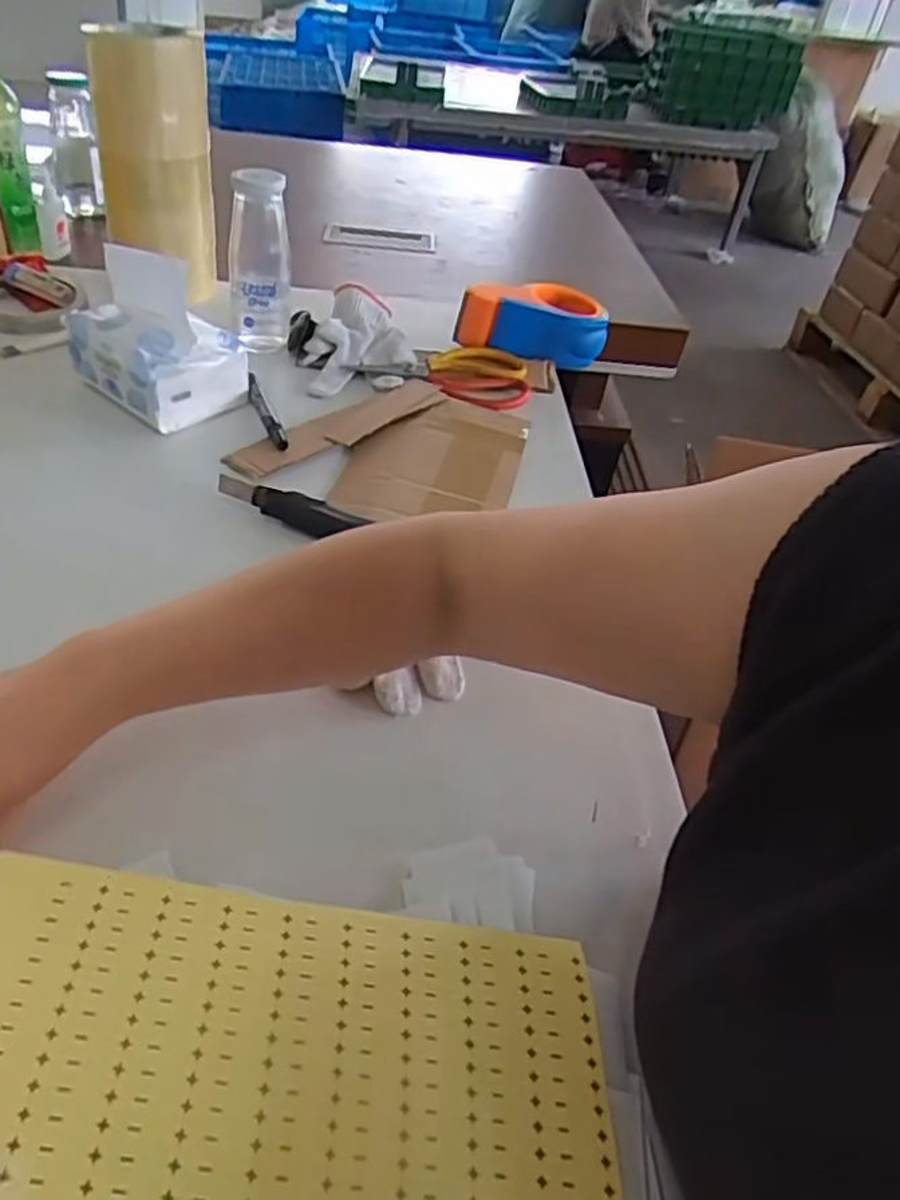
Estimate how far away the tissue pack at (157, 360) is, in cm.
71.9
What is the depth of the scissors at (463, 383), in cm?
79.9
